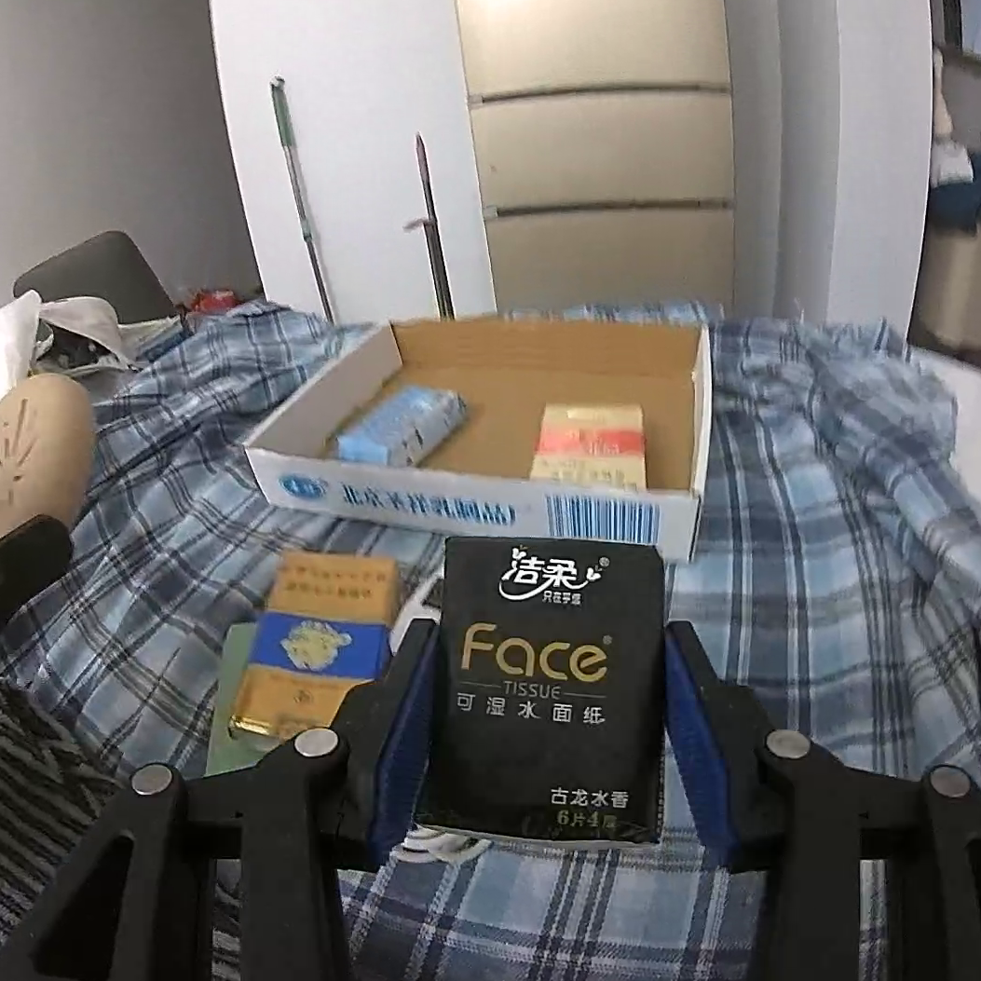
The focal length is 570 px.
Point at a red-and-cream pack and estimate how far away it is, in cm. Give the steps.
Position in the image: (593, 442)
Endpoints: (536, 446), (645, 448)
Apparent span = sqrt((645 - 536)^2 + (448 - 446)^2) = 109 px
Actual span: about 5.6 cm
Depth = focal length * actual span / apparent span = 570 * 5.6 / 109 = 29.3 cm
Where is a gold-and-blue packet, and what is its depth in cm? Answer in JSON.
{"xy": [318, 658], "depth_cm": 19.3}
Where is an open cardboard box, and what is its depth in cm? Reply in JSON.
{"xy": [479, 504], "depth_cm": 26.0}
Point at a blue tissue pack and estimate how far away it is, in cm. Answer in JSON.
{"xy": [401, 434], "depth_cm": 31.7}
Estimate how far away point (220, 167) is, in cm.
273.8
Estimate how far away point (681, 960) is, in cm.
12.1
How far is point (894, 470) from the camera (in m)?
0.234
